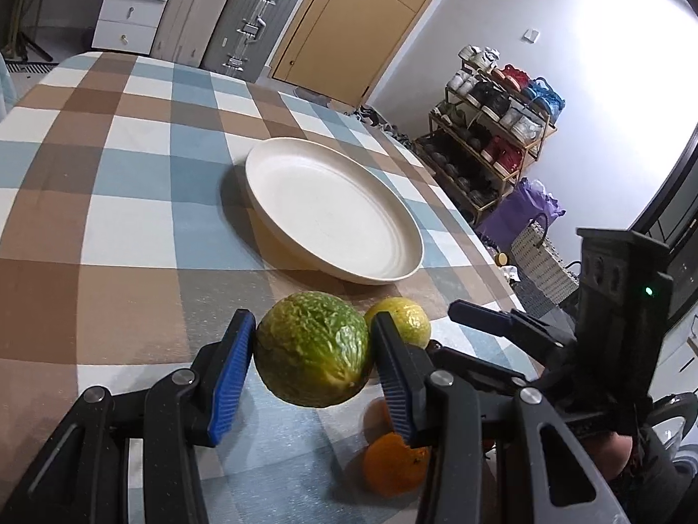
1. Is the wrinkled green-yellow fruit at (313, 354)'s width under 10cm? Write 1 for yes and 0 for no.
1
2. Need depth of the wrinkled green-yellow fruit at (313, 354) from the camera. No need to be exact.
10cm
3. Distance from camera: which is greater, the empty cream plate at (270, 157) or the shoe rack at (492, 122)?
The shoe rack
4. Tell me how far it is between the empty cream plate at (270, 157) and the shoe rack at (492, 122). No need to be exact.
160cm
